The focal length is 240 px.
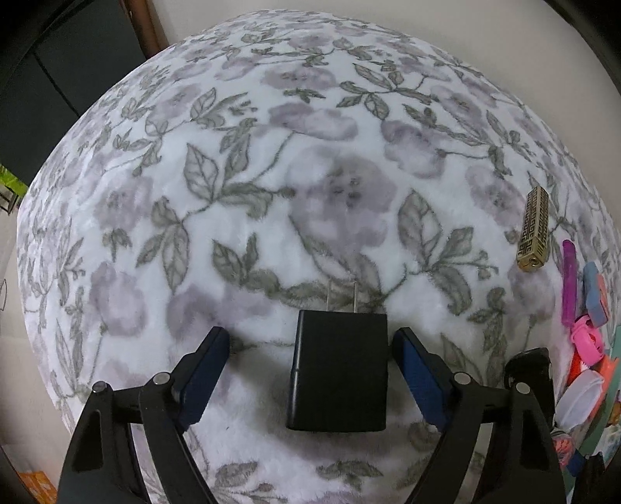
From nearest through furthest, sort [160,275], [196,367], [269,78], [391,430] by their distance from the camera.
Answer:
[196,367]
[391,430]
[160,275]
[269,78]

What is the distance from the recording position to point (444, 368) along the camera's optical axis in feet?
0.241

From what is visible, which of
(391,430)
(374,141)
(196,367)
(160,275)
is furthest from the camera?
(374,141)

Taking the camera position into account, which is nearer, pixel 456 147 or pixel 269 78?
pixel 456 147

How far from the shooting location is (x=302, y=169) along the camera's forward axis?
139 mm

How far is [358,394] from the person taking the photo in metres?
0.081

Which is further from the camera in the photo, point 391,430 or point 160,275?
point 160,275

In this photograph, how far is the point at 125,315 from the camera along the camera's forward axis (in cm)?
11.6

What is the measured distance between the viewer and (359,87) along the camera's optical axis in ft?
0.549

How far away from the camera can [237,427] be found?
100 mm

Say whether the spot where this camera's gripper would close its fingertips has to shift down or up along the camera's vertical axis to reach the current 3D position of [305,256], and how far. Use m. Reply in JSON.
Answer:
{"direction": "up", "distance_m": 0.040}

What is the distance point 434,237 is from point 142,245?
0.598 feet

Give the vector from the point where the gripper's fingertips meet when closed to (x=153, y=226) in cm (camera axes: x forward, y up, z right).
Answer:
(0.1, 6.1, -10.2)

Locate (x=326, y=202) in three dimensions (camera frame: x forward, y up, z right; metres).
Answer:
(0.132, 0.036, 0.010)

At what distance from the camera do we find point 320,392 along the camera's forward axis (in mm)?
81

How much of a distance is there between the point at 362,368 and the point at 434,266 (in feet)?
0.241

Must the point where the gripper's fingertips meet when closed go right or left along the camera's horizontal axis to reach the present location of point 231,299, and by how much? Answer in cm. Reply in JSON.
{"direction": "left", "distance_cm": 4.0}

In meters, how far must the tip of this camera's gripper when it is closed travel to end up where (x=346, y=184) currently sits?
0.087

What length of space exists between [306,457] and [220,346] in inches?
2.92

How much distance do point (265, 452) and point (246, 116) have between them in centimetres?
22.6

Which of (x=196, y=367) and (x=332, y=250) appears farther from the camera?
(x=332, y=250)

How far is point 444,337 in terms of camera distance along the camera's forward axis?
11.1cm

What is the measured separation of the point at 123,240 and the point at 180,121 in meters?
0.117

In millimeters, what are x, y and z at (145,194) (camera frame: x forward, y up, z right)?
(139, 53, -120)

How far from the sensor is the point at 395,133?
0.150 meters

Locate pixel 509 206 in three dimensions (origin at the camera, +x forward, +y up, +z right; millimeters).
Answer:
(133, 47, 156)

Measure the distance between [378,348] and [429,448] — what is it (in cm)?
8.2
